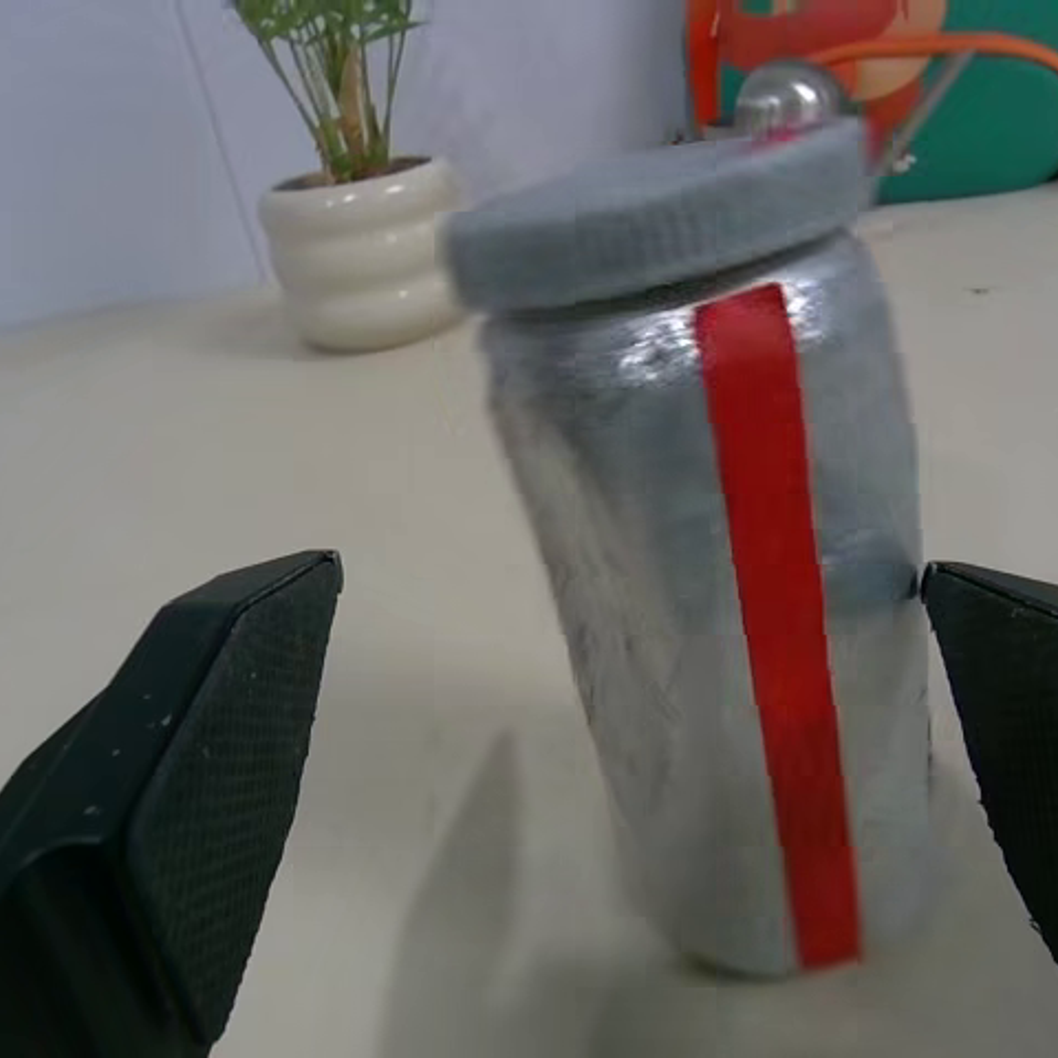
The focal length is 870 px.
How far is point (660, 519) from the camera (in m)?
0.086
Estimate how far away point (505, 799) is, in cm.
15.9
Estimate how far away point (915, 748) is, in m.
0.106
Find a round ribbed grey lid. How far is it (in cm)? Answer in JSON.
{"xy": [635, 221], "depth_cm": 7.6}
